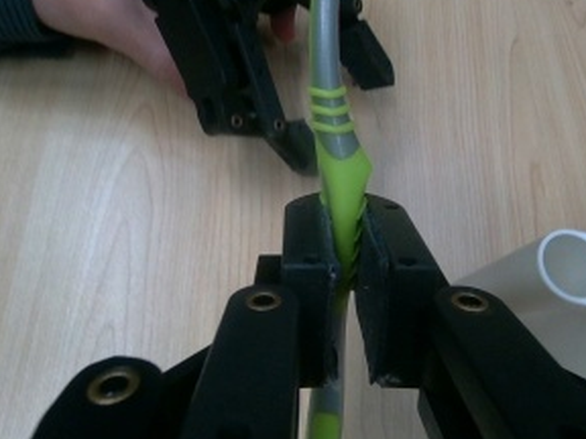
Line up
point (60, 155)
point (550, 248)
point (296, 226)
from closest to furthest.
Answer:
1. point (296, 226)
2. point (550, 248)
3. point (60, 155)

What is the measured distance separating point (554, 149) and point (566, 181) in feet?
0.070

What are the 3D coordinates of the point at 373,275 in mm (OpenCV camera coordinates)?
(16, 11, 86)

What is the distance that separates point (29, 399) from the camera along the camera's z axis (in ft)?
0.622

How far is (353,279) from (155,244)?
13.8 cm

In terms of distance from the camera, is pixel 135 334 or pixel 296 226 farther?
pixel 135 334

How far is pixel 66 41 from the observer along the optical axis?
0.814ft

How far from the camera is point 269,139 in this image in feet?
0.645

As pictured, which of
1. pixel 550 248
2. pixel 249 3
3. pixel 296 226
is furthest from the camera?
pixel 249 3

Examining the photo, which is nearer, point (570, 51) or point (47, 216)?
point (47, 216)

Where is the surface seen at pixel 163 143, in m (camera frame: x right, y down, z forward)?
(-0.068, -0.040, 0.234)

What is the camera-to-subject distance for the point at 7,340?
7.70 inches

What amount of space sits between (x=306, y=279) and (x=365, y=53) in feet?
0.604

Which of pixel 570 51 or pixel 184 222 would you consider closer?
pixel 184 222

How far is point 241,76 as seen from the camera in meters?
0.182

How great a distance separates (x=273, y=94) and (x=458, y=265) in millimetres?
130

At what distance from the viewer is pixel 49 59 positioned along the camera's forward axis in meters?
0.243

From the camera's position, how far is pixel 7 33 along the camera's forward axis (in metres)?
0.204

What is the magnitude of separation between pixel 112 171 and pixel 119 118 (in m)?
0.031

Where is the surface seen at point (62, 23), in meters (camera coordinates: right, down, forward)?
(-0.104, -0.089, 0.198)

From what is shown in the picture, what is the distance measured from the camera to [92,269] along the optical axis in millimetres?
209

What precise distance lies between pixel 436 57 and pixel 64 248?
238 millimetres

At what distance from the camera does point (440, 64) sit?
27.2 cm
